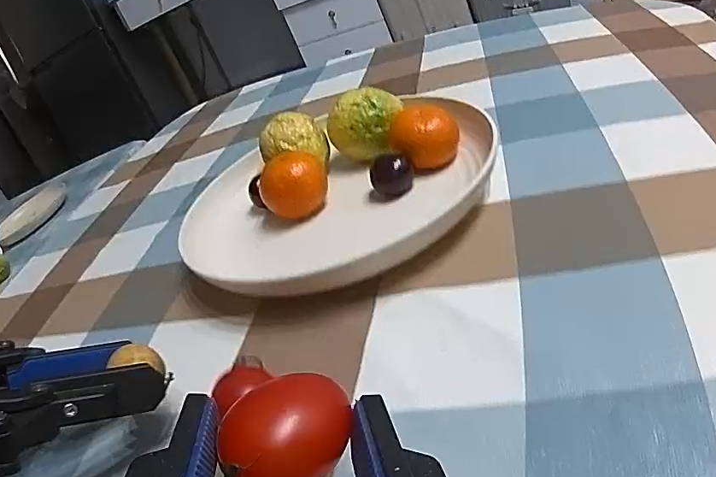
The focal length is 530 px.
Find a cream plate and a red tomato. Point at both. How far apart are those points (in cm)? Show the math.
Cream plate: at (237, 246), depth: about 32.8 cm
Red tomato: at (284, 435), depth: about 11.5 cm
Offset across the image: about 6.5 cm
Depth offset = 32.8 - 11.5 = 21.3 cm
Distance = sqrt(offset across the image^2 + depth offset^2) = sqrt(6.5^2 + 21.3^2) = 22.3 cm
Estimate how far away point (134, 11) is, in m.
1.838
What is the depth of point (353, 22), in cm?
169.9
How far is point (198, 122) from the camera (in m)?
0.653
